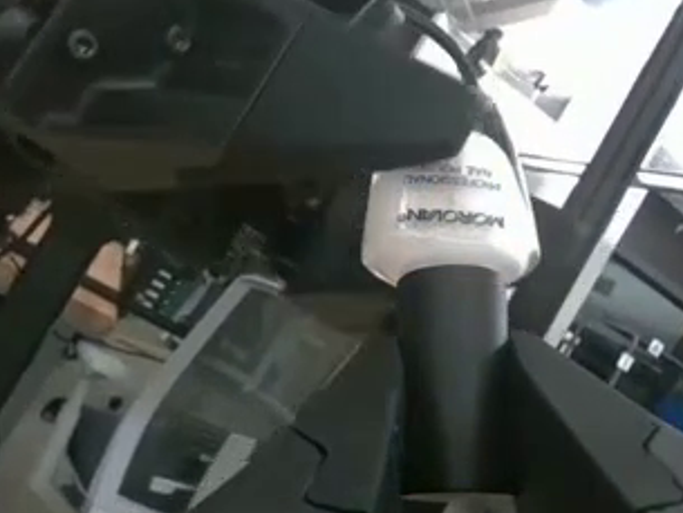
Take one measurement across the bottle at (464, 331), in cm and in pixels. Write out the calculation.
Physical size ≈ 4.7 cm
Edges: (435, 165), (492, 484)
Size in the image = √((492 - 435)² + (484 - 165)²) = 324 px
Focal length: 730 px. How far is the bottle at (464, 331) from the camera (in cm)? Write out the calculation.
Depth = focal length · physical size / size in the image = 730 · 4.7 / 324 = 10.6 cm
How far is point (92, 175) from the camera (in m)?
0.140
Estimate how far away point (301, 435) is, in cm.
7.8
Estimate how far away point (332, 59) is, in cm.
12.3
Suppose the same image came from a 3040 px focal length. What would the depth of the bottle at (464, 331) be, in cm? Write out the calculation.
Depth = focal length · physical size / size in the image = 3040 · 4.7 / 324 = 44.1 cm
